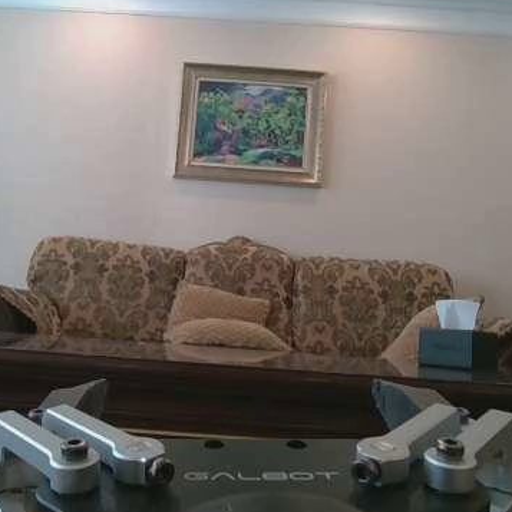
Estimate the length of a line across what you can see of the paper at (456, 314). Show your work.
Actual size ≈ 8.2 cm
Opposite edges: (438, 314), (478, 314)
Apparent size = 478 - 438 = 40 px
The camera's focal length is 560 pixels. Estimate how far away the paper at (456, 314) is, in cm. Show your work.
Depth = focal length · actual size / apparent size = 560 · 8.2 / 40 = 114.8 cm
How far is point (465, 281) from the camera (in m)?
2.939
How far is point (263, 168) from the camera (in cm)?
302.3
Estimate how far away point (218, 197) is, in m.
3.014
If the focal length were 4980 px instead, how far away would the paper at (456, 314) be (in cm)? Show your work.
Depth = focal length · actual size / apparent size = 4980 · 8.2 / 40 = 1020.9 cm
